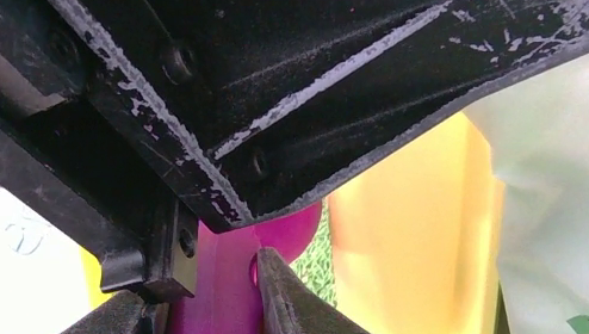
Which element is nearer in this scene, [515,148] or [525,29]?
[525,29]

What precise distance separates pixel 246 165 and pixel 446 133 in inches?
5.00

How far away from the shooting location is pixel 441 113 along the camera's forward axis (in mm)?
106

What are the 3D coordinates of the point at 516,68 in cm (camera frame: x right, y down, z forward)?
(4.1, -1.8, 10.4)

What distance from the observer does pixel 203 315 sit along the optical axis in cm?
10.6

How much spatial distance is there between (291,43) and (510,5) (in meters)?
0.037

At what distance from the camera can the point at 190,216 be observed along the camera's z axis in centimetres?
10.5

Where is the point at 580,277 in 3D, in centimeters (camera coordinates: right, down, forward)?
(6.7, 2.6, 13.0)

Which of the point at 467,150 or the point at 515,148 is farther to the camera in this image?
the point at 467,150

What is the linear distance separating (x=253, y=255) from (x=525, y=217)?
0.233ft

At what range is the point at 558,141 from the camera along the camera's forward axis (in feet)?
0.404

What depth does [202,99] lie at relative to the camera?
0.312ft

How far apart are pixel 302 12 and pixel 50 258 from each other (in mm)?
451

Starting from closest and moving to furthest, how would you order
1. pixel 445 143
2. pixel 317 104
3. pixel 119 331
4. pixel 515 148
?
pixel 119 331 < pixel 317 104 < pixel 515 148 < pixel 445 143

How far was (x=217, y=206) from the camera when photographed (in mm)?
102

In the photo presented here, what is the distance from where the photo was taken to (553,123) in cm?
12.2

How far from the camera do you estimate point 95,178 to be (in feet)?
0.284

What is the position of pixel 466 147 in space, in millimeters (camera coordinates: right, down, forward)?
(66, -7, 215)

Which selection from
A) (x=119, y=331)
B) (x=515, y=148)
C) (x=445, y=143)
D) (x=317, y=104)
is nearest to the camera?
(x=119, y=331)

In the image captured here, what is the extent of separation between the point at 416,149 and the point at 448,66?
102 millimetres

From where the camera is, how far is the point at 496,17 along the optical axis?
3.77 inches

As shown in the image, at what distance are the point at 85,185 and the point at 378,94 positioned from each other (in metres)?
0.058

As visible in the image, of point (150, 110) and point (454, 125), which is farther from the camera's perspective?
point (454, 125)
